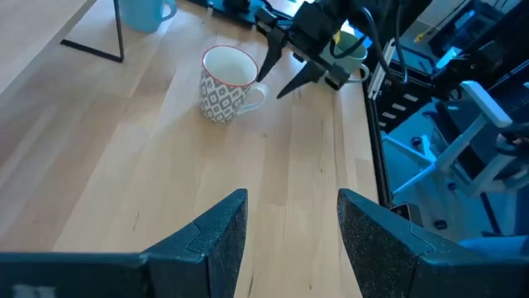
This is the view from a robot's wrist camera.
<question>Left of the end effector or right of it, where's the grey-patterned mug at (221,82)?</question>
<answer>Pretty sure it's left.</answer>
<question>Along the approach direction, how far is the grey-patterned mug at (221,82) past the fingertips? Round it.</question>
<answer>12 inches more.</answer>
